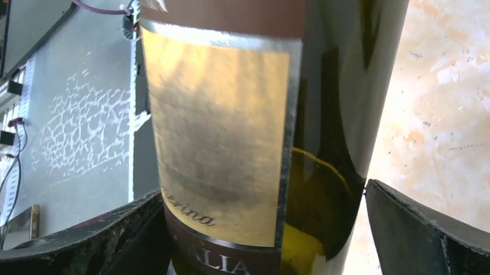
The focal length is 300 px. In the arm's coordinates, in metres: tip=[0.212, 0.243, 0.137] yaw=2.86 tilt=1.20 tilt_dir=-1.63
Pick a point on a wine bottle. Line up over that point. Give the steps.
Wine bottle: at (269, 46)
Spot straight below the gripper: (349, 205)
Offset right in the picture ≈ 0.046 m (as if seen from straight overhead; perspective puts the point's pixel left of the landing spot)
Offset up in the picture ≈ 0.014 m
Picture right, in the arm's axes = (cos(yaw), sin(yaw)) = (cos(2.86), sin(2.86)) = (-0.961, 0.278)
Picture up, in the arm's axes = (-sin(yaw), cos(yaw)) = (-0.278, -0.961)
Move = offset right · picture right + offset up · picture up = 0.046 · (-0.961, 0.278) + 0.014 · (-0.278, -0.961) = (-0.048, -0.001) m
Target = tip + move = (0.212, 0.243) + (-0.048, -0.001) = (0.164, 0.242) m
Distance to move = √((-0.048)² + (-0.001)²) = 0.048 m
Already lined up (within 0.02 m)? 0.048 ≥ 0.02, so no
